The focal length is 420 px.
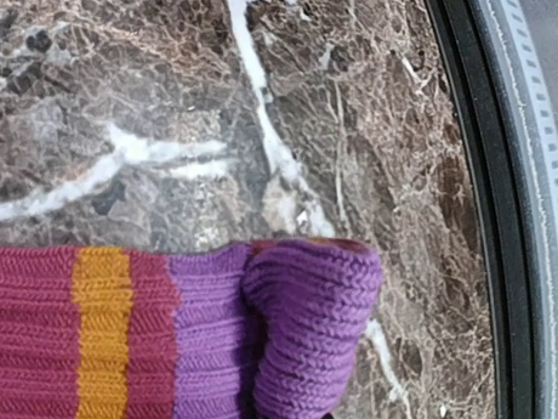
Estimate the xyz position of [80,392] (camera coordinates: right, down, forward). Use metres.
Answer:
(-0.040, 0.036, 0.071)

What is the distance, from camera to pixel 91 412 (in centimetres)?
7.1

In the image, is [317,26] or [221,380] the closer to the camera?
[221,380]

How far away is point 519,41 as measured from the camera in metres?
0.215

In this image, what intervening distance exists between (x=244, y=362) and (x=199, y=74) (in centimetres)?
7.0

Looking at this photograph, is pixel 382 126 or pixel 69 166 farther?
pixel 382 126

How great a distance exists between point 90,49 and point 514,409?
0.233 metres

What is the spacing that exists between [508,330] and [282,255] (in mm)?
145

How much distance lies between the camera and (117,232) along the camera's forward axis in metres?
0.086

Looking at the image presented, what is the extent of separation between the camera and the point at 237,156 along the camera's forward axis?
0.342 ft

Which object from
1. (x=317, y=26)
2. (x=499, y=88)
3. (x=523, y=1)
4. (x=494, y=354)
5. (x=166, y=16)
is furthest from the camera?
(x=523, y=1)

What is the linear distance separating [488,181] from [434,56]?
6.1 centimetres

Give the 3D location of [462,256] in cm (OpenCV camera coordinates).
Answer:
(7.3, 1.9, 15.4)

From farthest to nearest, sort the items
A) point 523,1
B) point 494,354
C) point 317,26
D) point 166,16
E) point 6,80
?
point 523,1 → point 494,354 → point 317,26 → point 166,16 → point 6,80

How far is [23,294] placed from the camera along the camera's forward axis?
0.069m

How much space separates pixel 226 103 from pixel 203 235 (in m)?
0.034

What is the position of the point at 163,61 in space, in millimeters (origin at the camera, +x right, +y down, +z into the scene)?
(-29, -36, 96)

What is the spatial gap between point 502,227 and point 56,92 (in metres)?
0.182

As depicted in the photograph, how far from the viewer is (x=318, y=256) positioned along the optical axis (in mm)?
83

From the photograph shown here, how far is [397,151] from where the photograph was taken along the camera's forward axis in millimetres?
138

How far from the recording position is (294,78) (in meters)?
0.117

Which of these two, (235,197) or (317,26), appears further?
(317,26)

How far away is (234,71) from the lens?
106mm
